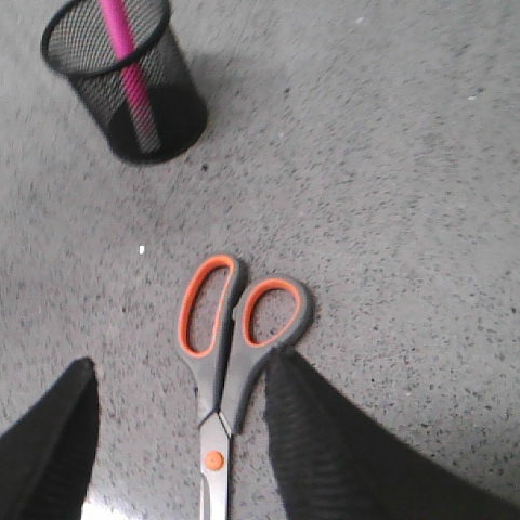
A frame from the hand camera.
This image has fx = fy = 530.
* **L/R offset from the jaws to the scissors handle at <249, 352> (m; positive means right):** +0.04
* **lens-to-scissors handle at <249, 352> distance (m):** 0.30
